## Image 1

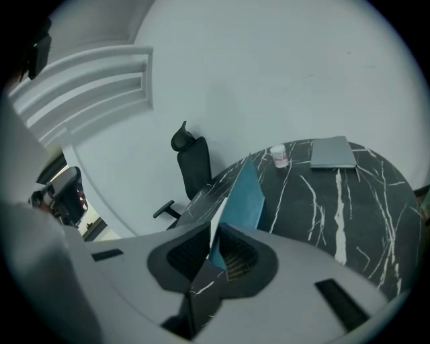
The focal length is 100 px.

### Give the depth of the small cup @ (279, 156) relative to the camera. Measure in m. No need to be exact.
0.33

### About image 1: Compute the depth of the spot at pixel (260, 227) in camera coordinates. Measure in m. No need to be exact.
0.21

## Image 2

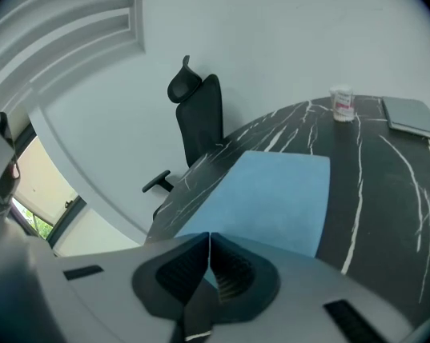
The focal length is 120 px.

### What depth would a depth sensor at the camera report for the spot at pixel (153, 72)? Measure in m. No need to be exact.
0.77

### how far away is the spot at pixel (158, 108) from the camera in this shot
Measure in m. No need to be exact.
0.85

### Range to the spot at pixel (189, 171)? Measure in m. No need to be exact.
0.39

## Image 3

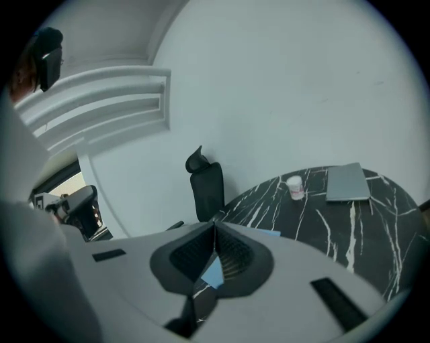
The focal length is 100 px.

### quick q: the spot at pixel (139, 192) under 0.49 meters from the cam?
No

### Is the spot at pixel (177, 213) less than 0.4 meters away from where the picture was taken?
No

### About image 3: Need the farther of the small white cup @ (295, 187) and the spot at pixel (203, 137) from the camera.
spot at pixel (203, 137)

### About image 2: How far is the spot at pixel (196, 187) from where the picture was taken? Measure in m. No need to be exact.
0.29

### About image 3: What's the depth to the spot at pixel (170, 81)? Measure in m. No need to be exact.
0.80

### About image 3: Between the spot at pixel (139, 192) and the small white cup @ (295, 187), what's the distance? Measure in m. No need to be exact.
1.15

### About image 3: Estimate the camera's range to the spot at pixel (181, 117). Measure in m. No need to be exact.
0.92

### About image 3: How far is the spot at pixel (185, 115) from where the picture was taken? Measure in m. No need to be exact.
0.88

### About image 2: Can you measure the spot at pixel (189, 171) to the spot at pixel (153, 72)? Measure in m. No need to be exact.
1.00

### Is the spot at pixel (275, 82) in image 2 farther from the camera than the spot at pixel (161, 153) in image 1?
No

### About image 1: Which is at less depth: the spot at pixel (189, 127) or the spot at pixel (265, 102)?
spot at pixel (265, 102)

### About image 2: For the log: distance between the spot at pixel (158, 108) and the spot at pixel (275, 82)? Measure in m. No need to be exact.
0.84

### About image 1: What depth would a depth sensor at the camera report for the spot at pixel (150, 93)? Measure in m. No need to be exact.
0.85

